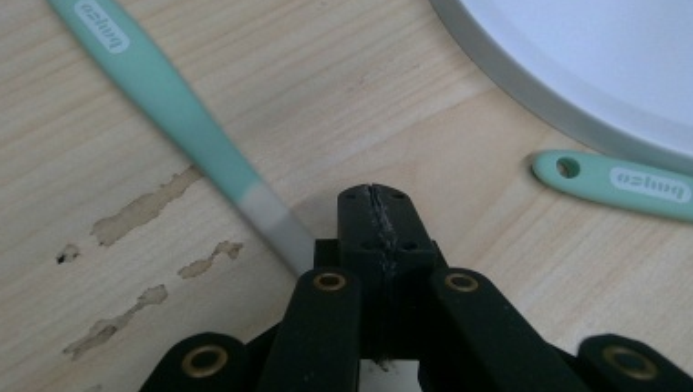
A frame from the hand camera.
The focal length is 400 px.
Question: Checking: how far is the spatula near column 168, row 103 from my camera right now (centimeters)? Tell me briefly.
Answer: In this image, the depth of the spatula near column 168, row 103 is roughly 12.1 centimeters.

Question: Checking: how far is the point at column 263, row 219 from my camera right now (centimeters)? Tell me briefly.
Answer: In this image, the depth of the point at column 263, row 219 is roughly 11.5 centimeters.

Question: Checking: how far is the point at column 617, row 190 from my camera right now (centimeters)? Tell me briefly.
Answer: In this image, the depth of the point at column 617, row 190 is roughly 12.0 centimeters.

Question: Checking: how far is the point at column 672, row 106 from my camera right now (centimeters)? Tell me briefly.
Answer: In this image, the depth of the point at column 672, row 106 is roughly 12.6 centimeters.

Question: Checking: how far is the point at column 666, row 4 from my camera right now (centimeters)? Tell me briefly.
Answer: In this image, the depth of the point at column 666, row 4 is roughly 13.9 centimeters.

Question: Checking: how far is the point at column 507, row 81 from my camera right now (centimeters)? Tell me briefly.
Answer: In this image, the depth of the point at column 507, row 81 is roughly 13.1 centimeters.

